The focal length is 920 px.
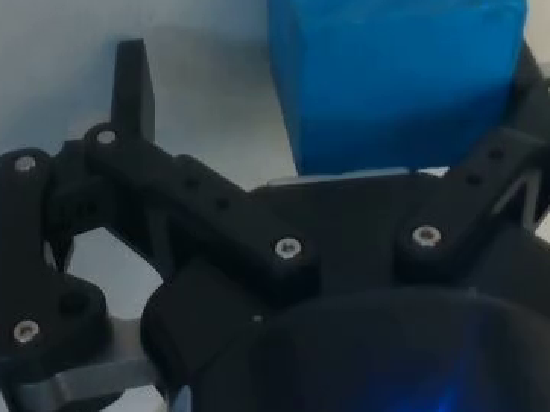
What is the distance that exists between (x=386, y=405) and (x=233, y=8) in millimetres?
159

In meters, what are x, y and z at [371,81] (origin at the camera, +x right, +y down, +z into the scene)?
(0.021, -0.027, 0.205)

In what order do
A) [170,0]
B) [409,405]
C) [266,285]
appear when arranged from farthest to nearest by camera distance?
[170,0]
[266,285]
[409,405]

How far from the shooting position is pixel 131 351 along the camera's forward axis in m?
0.147

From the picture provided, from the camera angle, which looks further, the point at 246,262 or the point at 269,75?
the point at 269,75

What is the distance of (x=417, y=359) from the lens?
0.115 metres

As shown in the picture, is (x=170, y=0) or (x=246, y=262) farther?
(x=170, y=0)

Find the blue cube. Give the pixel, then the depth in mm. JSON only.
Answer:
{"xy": [394, 19], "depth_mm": 195}

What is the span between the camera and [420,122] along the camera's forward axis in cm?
21.4

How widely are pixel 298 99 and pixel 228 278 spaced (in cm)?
7.5

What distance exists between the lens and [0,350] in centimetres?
13.9

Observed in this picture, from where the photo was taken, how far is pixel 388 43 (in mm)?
198

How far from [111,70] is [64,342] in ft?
0.432

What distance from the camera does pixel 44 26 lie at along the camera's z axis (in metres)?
0.243

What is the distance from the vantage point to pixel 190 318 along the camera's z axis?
13.8 centimetres

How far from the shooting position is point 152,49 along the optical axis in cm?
25.4

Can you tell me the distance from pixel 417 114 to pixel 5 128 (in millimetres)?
125

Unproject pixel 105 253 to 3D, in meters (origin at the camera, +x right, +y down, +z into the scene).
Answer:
(-0.059, 0.016, 0.317)
